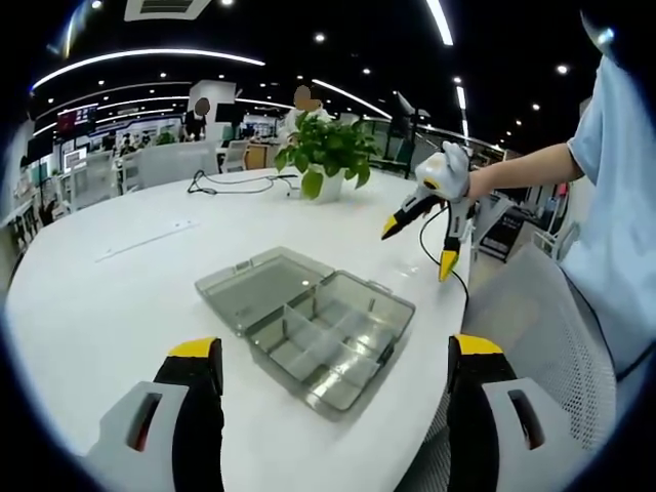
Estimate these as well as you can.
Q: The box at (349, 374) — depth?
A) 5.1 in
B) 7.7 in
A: B
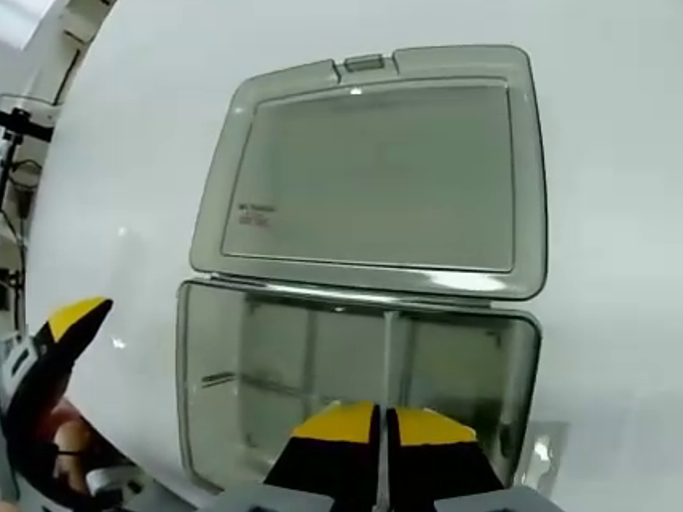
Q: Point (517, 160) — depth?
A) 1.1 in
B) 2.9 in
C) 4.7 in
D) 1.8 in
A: C
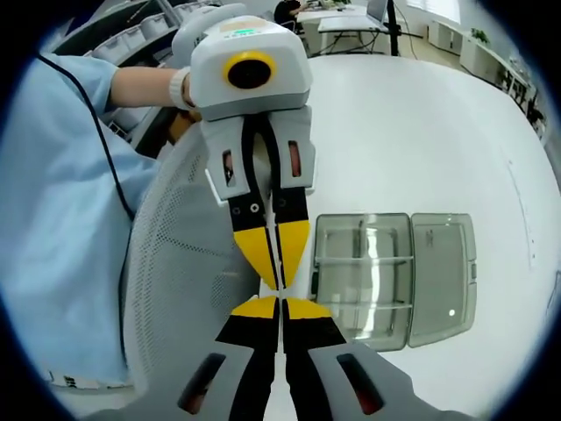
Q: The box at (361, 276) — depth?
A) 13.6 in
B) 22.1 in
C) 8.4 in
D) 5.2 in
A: C
